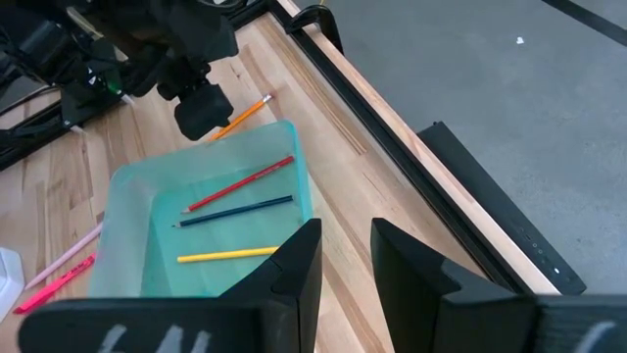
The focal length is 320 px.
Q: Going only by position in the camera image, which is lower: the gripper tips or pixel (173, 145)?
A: the gripper tips
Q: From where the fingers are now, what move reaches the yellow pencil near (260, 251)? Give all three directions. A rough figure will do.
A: left by 8 cm, down by 17 cm, forward by 24 cm
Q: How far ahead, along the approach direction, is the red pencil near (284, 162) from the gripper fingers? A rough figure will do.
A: ~32 cm
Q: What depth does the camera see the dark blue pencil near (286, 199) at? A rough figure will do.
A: ~41 cm
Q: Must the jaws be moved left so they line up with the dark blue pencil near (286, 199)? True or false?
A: true
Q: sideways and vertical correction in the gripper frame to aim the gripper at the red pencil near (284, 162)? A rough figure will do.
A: left by 6 cm, down by 8 cm
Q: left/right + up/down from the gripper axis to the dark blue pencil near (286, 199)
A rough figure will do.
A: left by 5 cm, down by 12 cm
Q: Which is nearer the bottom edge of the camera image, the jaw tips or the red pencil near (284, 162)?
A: the jaw tips
